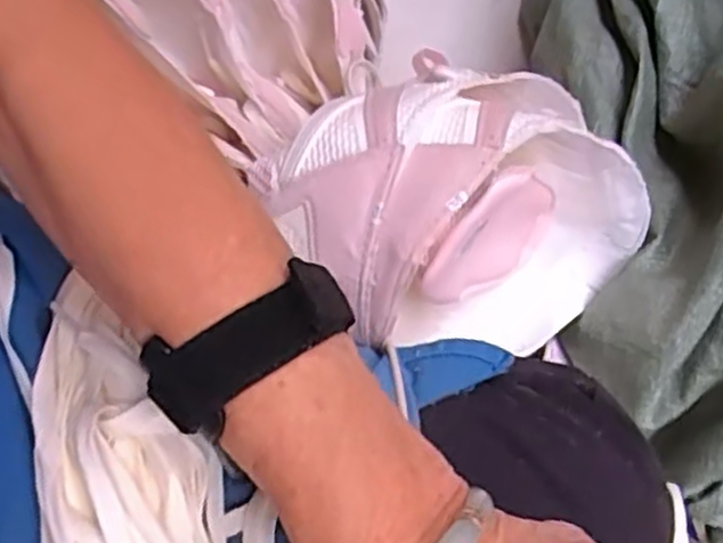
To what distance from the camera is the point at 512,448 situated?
13.61 inches

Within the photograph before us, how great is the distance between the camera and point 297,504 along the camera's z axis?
242mm

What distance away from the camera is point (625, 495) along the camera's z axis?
0.345 m

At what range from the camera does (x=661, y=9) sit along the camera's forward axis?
0.609m

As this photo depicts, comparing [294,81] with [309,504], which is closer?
[309,504]

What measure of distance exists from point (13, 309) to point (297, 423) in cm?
16.6

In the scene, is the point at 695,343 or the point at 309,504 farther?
the point at 695,343

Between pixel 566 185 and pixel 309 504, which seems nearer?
pixel 309 504

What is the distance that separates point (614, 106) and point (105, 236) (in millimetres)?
472

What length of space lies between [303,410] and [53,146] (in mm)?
107

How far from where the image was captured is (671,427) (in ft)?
1.677

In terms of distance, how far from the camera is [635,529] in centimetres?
33.7

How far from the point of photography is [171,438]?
319 mm

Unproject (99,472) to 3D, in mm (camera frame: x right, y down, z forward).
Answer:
(-91, 70, 307)

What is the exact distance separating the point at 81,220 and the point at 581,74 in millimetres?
482

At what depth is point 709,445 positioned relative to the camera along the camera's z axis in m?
0.491

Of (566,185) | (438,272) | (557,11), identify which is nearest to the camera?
(438,272)

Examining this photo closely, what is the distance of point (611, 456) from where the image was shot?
358 millimetres

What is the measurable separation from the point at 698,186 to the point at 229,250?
43.5 centimetres

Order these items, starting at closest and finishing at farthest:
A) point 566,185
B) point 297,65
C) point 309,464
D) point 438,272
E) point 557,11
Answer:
point 309,464 → point 438,272 → point 566,185 → point 297,65 → point 557,11

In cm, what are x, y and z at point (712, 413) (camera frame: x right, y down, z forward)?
(21.9, 8.9, 49.5)

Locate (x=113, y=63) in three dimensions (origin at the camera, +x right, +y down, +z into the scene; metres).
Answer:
(-0.076, -0.065, 0.257)

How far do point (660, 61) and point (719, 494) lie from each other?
323 mm
